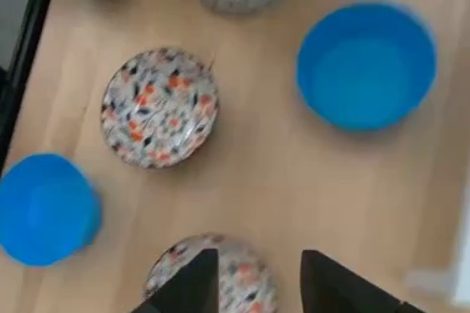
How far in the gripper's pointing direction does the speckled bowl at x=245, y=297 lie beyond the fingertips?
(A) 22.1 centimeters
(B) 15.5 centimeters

A

